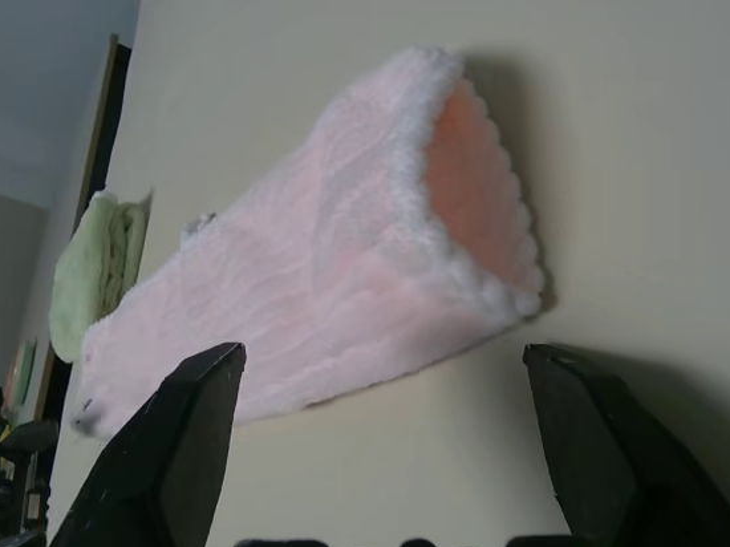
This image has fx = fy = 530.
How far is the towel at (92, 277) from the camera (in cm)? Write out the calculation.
True size ≈ 17.9 cm
Opposite edges: (54, 347), (134, 203)
Size in pixels = √((134 − 54)² + (347 − 203)²) = 165 px
Depth = focal length × true size ÷ size in pixels = 530 × 17.9 ÷ 165 = 57.5 cm
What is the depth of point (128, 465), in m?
0.080
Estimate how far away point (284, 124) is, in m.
0.319
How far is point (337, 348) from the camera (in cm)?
19.3
